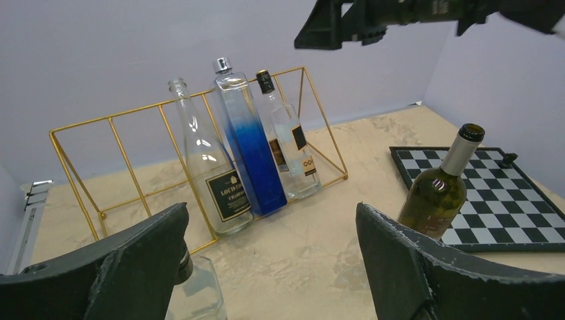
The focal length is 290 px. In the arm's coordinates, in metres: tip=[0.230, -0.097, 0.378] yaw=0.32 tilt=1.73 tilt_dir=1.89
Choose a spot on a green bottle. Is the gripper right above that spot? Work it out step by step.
Green bottle: pixel (436, 198)
Spot straight below the gripper: below the image
Offset right in the image ≈ 0.231 m
Offset up in the image ≈ 0.181 m
Image right, in the arm's axes = (cos(yaw), sin(yaw)) = (cos(0.32), sin(0.32)) = (0.949, 0.315)
Image up, in the arm's axes = (-sin(yaw), cos(yaw)) = (-0.315, 0.949)
Move = offset right × image right + offset up × image up = 0.231 × (0.949, 0.315) + 0.181 × (-0.315, 0.949) = (0.162, 0.245) m
Target = tip + move = (0.230, -0.097) + (0.162, 0.245) = (0.392, 0.148) m
Length of the move = √(0.162² + 0.245²) = 0.294 m
Lined up (within 0.02 m)? 0.294 ≥ 0.02, so no
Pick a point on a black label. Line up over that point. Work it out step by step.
Black label: pixel (224, 185)
Spot straight below the gripper: below the image
Offset right in the image ≈ -0.089 m
Offset up in the image ≈ 0.266 m
Image right, in the arm's axes = (cos(yaw), sin(yaw)) = (cos(0.32), sin(0.32)) = (0.949, 0.315)
Image up, in the arm's axes = (-sin(yaw), cos(yaw)) = (-0.315, 0.949)
Move = offset right × image right + offset up × image up = -0.089 × (0.949, 0.315) + 0.266 × (-0.315, 0.949) = (-0.168, 0.224) m
Target = tip + move = (0.230, -0.097) + (-0.168, 0.224) = (0.062, 0.127) m
Length of the move = √((-0.168)² + 0.224²) = 0.280 m
Lined up before moving (within 0.02 m)? 0.280 ≥ 0.02, so no
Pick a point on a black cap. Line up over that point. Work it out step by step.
Black cap: pixel (472, 131)
Spot straight below the gripper: below the image
Offset right in the image ≈ 0.243 m
Offset up in the image ≈ 0.197 m
Image right, in the arm's axes = (cos(yaw), sin(yaw)) = (cos(0.32), sin(0.32)) = (0.949, 0.315)
Image up, in the arm's axes = (-sin(yaw), cos(yaw)) = (-0.315, 0.949)
Move = offset right × image right + offset up × image up = 0.243 × (0.949, 0.315) + 0.197 × (-0.315, 0.949) = (0.169, 0.263) m
Target = tip + move = (0.230, -0.097) + (0.169, 0.263) = (0.399, 0.166) m
Length of the move = √(0.169² + 0.263²) = 0.313 m
Lined up before moving (within 0.02 m)? 0.313 ≥ 0.02, so no
